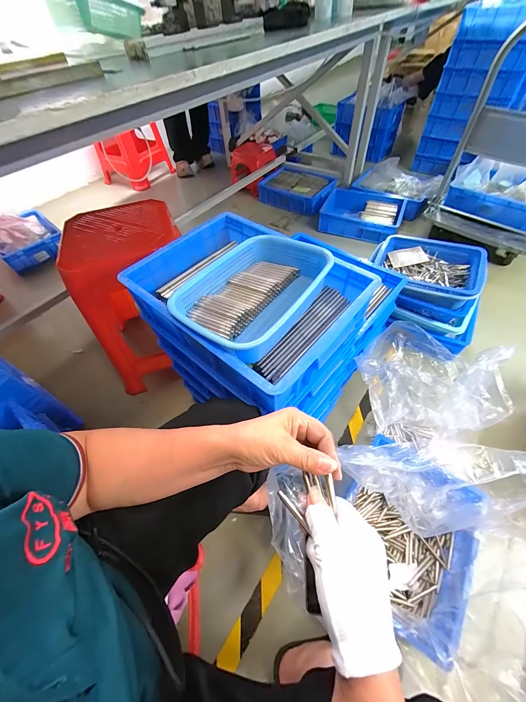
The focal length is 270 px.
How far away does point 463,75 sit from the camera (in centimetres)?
147.2

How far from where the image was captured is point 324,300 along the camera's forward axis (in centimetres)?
53.3

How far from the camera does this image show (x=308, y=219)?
156.2 centimetres

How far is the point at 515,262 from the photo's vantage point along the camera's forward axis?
4.052ft

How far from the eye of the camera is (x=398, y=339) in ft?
3.071

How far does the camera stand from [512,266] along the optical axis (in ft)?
4.042

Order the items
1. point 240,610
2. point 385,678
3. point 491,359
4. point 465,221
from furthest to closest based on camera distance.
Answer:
point 465,221 → point 491,359 → point 240,610 → point 385,678

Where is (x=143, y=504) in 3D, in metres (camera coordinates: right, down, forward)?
(-0.147, 0.189, 0.330)

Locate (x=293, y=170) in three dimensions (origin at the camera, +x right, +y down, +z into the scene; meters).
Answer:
(0.202, -1.196, 1.779)

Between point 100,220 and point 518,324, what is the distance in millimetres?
1495

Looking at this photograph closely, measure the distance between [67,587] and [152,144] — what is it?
7.605 feet

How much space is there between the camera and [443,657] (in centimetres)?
45.6

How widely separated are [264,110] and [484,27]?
51.74 inches

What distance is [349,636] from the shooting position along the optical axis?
0.194 metres

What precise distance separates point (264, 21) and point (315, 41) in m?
0.333

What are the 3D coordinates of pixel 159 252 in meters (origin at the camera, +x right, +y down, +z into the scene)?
(-0.214, -0.203, 0.552)

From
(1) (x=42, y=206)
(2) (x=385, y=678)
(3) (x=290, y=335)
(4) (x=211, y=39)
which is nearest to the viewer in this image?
(2) (x=385, y=678)

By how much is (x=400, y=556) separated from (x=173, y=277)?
82.0 centimetres

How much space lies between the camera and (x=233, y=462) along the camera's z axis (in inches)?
11.76

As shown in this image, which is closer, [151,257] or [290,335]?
[290,335]

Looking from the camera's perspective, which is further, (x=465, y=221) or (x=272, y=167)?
(x=272, y=167)

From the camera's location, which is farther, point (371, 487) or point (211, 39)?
point (211, 39)

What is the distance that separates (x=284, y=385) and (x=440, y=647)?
55.6 centimetres
